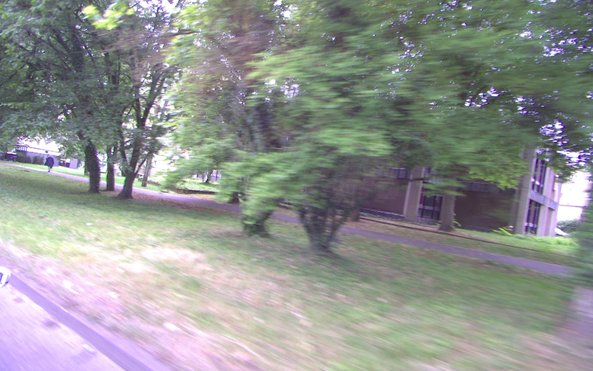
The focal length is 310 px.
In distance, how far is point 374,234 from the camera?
12906 mm

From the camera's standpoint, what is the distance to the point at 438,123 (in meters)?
3.86

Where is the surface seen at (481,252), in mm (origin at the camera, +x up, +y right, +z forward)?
(-2424, 7014, 11526)

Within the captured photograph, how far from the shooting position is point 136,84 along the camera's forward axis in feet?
16.1

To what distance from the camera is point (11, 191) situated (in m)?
11.8

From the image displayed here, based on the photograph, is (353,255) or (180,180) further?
(353,255)

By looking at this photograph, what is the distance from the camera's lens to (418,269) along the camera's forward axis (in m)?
7.44

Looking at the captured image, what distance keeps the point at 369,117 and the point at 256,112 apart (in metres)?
3.03

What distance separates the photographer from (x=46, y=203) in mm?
9764

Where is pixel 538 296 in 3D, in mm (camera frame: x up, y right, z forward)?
(-2160, 4873, 6105)

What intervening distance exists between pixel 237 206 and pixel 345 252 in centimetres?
1084

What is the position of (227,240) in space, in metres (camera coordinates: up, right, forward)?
(-1.37, -1.80, 8.02)

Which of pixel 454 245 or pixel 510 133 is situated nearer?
pixel 510 133

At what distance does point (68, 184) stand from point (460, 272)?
22.4 m

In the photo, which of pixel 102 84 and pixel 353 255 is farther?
pixel 102 84

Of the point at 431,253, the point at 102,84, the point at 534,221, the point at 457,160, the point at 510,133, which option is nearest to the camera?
the point at 457,160

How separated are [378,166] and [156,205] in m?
12.8

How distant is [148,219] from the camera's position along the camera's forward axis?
9.40m

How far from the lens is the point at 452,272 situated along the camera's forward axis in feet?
24.8

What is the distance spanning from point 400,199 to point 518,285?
15082mm

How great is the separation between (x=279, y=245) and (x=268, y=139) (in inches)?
120

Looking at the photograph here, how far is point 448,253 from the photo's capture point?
9.92 metres

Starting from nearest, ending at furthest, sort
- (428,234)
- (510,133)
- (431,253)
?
(510,133) → (431,253) → (428,234)
